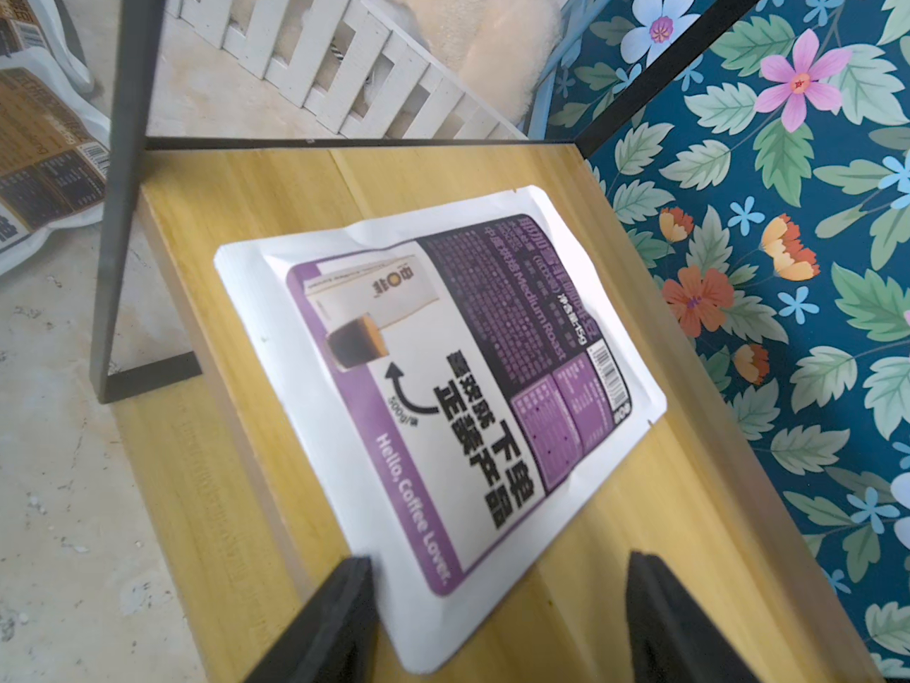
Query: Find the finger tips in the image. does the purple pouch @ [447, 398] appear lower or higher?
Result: higher
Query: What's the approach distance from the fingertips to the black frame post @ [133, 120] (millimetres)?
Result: 35
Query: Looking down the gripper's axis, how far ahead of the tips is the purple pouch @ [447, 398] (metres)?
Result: 0.029
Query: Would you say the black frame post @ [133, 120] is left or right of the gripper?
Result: left
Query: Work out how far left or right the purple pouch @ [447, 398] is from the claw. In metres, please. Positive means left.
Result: +0.010
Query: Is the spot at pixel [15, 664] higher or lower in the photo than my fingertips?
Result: lower
